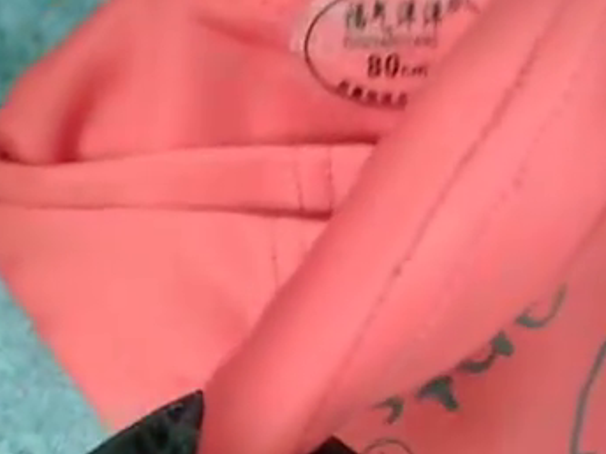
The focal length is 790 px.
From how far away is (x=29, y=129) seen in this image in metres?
0.146

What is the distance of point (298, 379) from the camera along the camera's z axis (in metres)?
0.108

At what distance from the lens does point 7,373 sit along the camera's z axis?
192mm

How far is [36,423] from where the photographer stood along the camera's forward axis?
196 millimetres

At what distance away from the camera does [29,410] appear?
19.5cm

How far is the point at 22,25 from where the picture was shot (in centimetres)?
17.0

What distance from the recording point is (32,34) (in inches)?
6.71

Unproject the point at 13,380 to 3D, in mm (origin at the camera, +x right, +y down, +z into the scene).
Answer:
(-72, 38, 193)

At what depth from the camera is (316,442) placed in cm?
11.3

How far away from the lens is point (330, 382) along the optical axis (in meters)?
0.107
